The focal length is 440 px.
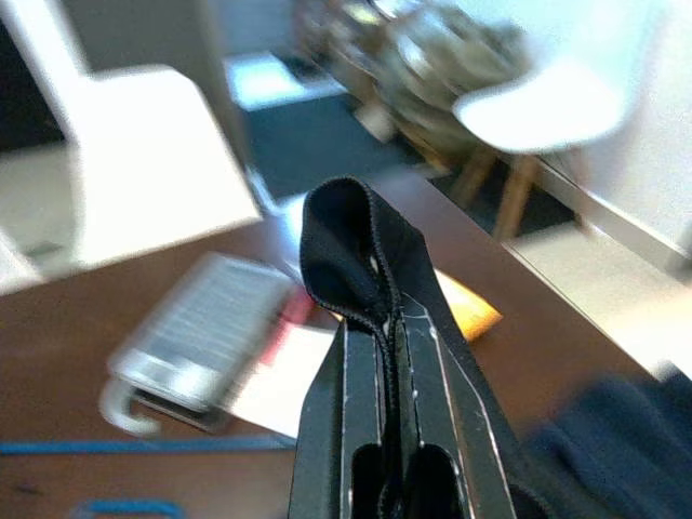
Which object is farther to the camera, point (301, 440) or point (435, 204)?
point (435, 204)

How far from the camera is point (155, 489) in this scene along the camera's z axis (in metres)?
0.33

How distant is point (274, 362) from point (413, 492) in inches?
13.65

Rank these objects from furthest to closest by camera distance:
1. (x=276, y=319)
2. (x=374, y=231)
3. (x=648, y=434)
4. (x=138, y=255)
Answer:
(x=138, y=255)
(x=276, y=319)
(x=648, y=434)
(x=374, y=231)

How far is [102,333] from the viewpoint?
0.45m

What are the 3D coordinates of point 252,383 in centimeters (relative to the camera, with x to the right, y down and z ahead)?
(-8.4, 10.9, 38.5)

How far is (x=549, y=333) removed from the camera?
0.41 metres

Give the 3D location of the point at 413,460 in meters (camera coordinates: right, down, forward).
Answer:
(0.010, 0.030, 0.066)

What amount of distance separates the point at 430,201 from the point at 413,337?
52.5 centimetres

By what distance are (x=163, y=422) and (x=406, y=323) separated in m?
0.34

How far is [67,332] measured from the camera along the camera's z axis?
1.498 feet

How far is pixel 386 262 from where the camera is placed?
0.10 metres

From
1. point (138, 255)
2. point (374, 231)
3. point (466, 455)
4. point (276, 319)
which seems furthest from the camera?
point (138, 255)

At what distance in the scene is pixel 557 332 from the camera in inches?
16.06

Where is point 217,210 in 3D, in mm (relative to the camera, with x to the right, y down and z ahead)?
(-293, -108, 991)

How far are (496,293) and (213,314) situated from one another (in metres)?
0.28

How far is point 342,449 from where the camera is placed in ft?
0.21

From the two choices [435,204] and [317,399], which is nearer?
[317,399]

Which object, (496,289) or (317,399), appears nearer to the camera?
(317,399)

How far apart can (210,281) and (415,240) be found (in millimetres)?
341

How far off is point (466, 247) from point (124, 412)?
1.250 ft

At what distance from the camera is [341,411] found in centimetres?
7.1

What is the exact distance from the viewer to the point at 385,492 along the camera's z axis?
0.218 ft
